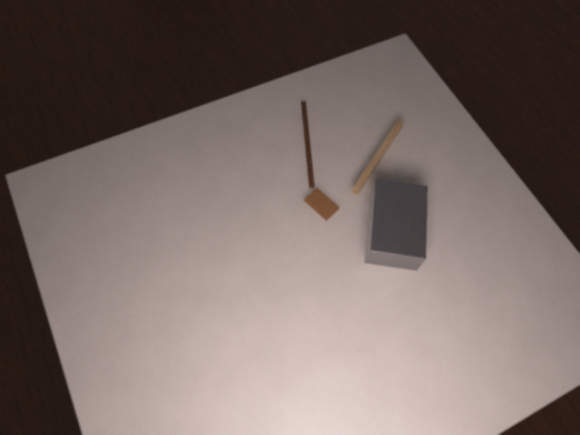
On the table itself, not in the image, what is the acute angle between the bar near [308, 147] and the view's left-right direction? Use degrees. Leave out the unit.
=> 86
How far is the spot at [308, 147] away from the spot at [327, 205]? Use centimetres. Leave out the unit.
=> 14
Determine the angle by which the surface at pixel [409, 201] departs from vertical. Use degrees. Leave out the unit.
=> 90
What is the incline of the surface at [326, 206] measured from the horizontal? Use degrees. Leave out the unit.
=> 0
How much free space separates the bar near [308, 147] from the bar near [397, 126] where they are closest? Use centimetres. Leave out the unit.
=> 7
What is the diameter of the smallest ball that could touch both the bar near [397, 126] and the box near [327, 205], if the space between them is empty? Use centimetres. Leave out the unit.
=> 5
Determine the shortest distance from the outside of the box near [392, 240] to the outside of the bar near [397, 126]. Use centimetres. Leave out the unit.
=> 2
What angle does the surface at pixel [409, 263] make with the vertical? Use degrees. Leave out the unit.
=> 0
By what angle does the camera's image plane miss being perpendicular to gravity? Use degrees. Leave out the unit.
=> 26
